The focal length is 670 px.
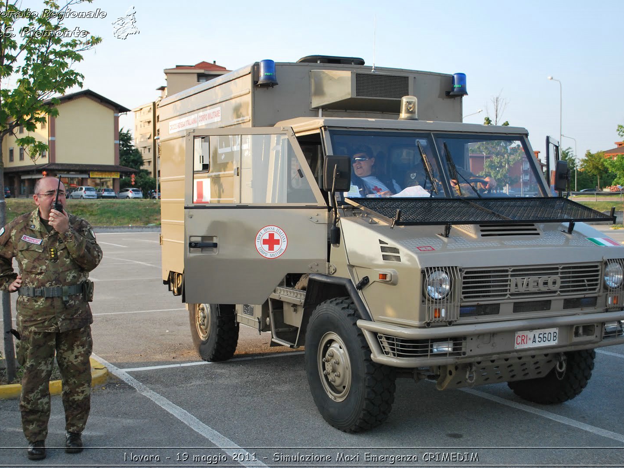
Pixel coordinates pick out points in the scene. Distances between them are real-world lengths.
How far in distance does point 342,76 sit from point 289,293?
2261 mm

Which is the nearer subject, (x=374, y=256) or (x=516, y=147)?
(x=374, y=256)

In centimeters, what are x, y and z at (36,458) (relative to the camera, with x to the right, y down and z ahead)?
(-197, 160, 473)

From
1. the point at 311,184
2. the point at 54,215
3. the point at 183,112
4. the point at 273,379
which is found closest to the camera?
the point at 54,215

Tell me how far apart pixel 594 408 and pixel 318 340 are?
2605 millimetres

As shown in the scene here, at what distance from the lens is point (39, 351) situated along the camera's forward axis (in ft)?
15.7

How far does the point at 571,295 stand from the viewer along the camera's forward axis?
5293 mm

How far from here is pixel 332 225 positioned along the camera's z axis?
5.72 metres

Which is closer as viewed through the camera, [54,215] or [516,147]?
[54,215]

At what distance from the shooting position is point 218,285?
616 cm

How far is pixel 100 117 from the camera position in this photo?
6230 cm

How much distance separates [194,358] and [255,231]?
264 cm

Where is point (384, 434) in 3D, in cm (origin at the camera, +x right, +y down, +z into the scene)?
(57, 160, 530)

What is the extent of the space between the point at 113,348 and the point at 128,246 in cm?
1943

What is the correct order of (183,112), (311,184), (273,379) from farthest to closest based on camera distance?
(183,112) → (273,379) → (311,184)

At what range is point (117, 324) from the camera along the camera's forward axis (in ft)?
33.0

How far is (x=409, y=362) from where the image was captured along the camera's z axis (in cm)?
475

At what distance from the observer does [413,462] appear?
4.76 m

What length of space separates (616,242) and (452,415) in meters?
2.06

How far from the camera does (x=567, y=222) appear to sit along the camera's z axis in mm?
5564

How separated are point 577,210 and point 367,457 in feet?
9.31

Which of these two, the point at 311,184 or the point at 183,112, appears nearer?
the point at 311,184

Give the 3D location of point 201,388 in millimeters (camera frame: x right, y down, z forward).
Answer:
(-1103, 1543, 6652)
